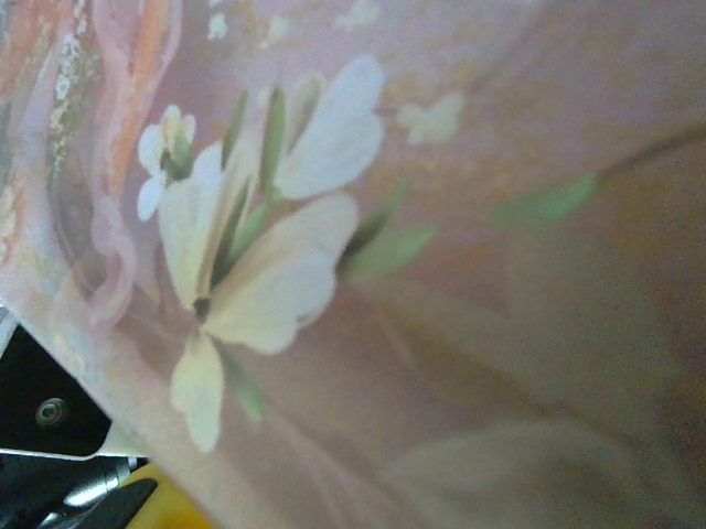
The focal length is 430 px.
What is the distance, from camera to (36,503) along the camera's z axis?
18.2 cm

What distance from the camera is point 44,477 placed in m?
0.182

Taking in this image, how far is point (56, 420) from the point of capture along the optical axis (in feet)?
0.428

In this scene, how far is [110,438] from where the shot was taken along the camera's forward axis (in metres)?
0.143

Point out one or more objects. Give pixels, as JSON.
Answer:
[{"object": "white flower", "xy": [248, 256]}]

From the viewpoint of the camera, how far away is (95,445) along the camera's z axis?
0.138m

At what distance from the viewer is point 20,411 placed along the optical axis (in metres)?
0.124
